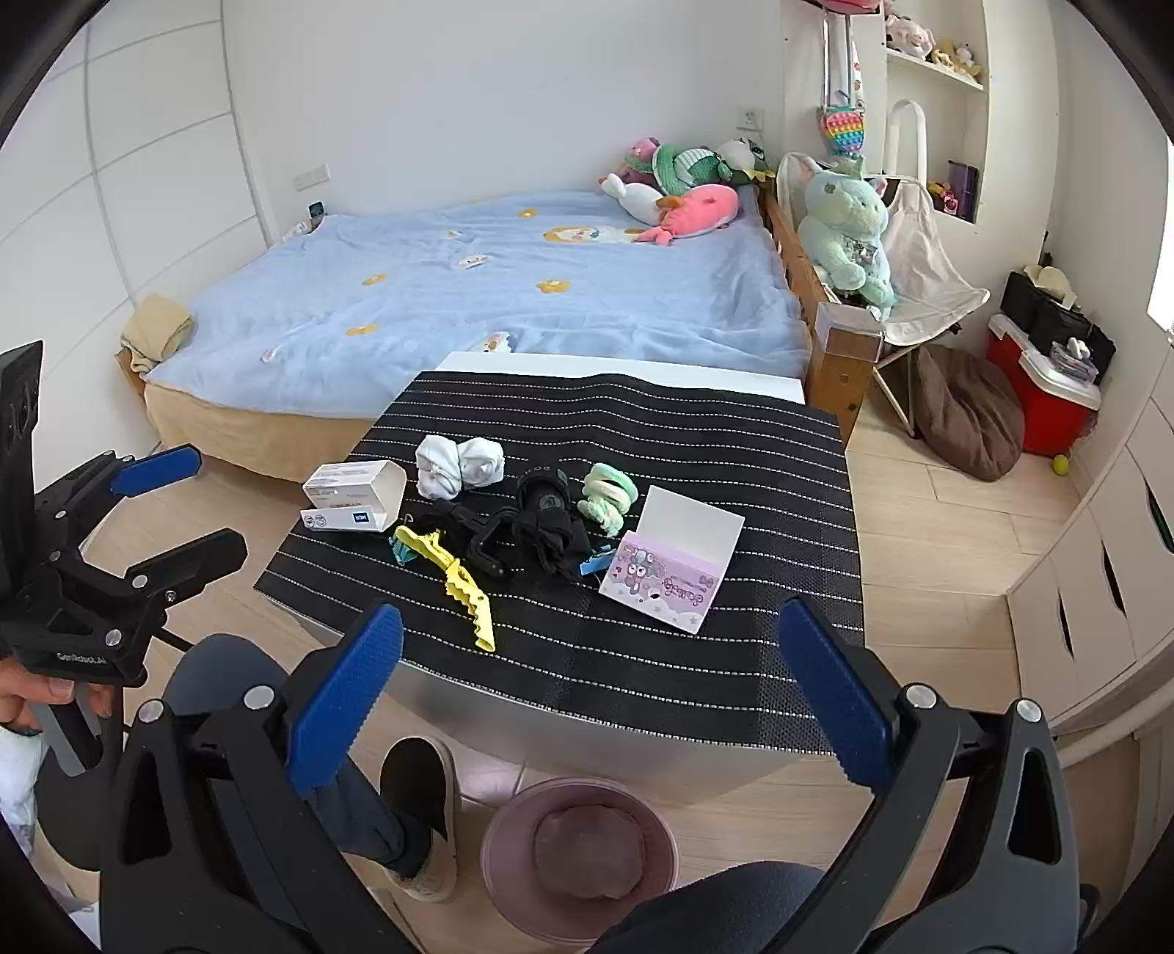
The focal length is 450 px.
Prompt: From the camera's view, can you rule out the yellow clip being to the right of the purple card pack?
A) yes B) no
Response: A) yes

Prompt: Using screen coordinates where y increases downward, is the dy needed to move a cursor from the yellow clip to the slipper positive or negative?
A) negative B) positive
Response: B) positive

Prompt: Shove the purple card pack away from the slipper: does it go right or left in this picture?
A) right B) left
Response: A) right

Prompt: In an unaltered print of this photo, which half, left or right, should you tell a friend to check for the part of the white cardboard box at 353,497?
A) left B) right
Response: A) left

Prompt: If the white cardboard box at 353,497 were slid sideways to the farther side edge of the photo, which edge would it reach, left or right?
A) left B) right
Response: B) right

